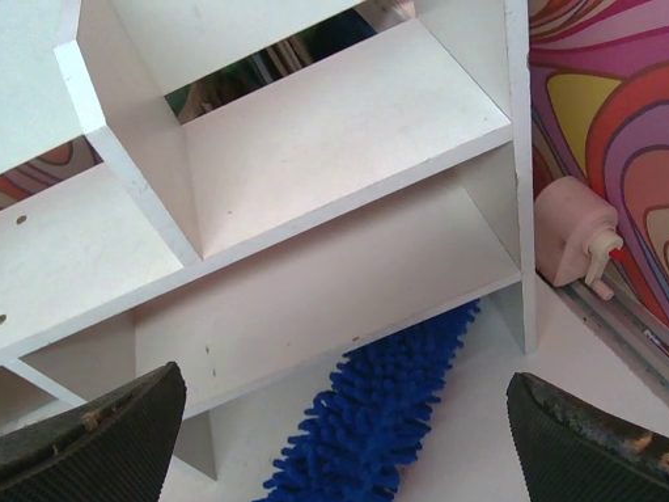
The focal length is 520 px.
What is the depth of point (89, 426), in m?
0.098
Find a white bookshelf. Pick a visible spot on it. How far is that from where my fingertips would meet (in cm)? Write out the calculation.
Where the fingertips would meet: pixel (345, 380), depth ≈ 14.9 cm
White bookshelf: pixel (242, 243), depth ≈ 28.5 cm
Forward = object depth - fingertip depth = 28.5 - 14.9 = 13.6 cm
Right of the fingertips ≈ -5.8 cm
Down from the fingertips ≈ -6.0 cm
Straight-line distance = √(forward² + right² + down²) = √(13.6² + (-5.8)² + (-6.0)²) = 16.0 cm
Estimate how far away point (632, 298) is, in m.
0.515
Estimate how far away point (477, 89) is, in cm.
29.4
